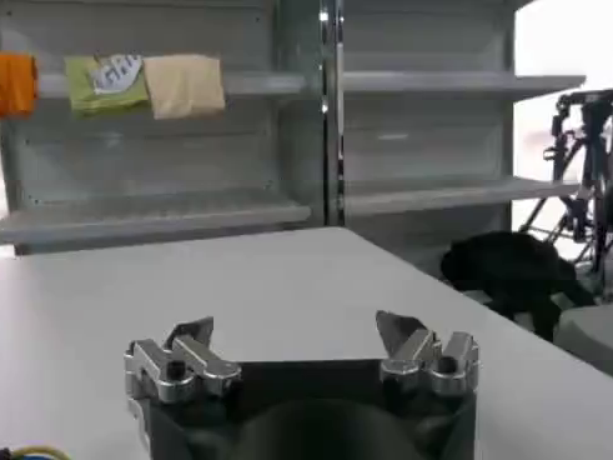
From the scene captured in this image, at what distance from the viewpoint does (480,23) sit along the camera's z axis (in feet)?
5.544

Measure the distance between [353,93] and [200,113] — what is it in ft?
1.458

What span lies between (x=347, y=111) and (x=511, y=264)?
780 millimetres

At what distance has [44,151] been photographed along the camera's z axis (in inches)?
52.43

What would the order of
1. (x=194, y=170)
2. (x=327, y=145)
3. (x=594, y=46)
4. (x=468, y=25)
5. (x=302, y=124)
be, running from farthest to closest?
(x=594, y=46), (x=468, y=25), (x=194, y=170), (x=302, y=124), (x=327, y=145)

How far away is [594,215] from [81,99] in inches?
71.74

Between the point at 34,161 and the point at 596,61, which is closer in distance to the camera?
the point at 34,161

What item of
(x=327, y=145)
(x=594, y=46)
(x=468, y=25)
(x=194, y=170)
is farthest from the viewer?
(x=594, y=46)

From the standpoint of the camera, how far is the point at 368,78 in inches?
47.20

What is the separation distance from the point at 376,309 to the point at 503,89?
4.178ft

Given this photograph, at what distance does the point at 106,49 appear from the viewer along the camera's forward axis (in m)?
1.353

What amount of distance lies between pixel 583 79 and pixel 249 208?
3.959 feet

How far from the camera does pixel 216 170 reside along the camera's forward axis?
149.6cm

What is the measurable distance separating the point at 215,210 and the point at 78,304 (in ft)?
2.661

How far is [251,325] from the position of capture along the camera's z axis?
0.351m

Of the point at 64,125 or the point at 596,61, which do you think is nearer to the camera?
the point at 64,125

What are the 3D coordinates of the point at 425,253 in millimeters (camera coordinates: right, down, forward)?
(493, 97, 1751)

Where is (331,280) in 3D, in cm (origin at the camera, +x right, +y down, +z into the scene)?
(2.6, 5.5, 45.2)

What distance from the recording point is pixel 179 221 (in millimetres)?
1117

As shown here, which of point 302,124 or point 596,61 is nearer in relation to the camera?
point 302,124

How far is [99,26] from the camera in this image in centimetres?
133.5

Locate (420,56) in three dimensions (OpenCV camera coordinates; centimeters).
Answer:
(44.2, -67.5, 164.6)

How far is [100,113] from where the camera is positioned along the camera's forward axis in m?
1.025
